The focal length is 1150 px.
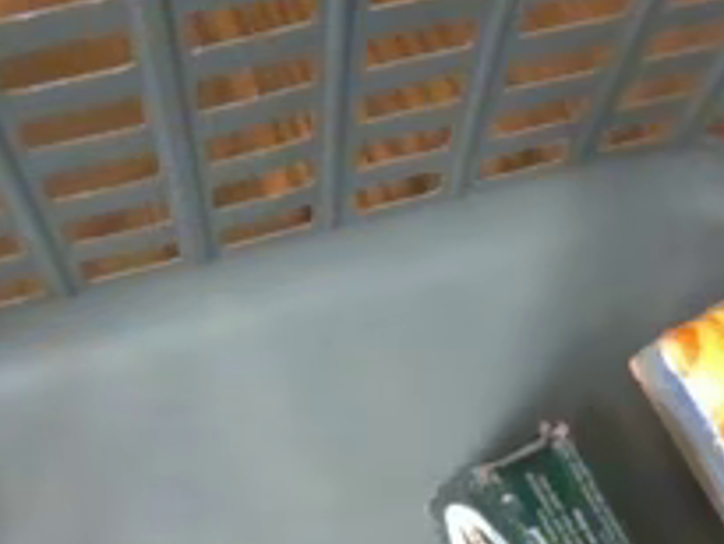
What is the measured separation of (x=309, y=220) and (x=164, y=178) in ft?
0.18

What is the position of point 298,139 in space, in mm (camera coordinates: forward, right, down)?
(269, -15, -31)

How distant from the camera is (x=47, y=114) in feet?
0.76

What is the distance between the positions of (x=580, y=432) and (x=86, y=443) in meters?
0.13

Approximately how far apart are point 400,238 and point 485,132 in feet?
0.15

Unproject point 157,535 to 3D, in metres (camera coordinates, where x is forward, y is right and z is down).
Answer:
(0.300, -0.054, 0.069)

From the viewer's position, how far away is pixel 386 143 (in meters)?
0.29

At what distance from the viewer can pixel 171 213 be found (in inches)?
11.03

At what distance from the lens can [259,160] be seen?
26.8cm

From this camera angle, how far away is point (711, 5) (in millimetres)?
266

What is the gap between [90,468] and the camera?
0.30m

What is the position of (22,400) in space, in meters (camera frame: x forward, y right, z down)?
(0.309, -0.091, 0.035)

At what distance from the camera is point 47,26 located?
20.3cm

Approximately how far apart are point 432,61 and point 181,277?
0.324 ft

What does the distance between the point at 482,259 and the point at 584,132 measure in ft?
0.15

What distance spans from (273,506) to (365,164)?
94 millimetres

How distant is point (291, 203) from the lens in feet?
0.97

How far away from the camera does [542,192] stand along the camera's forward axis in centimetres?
32.9
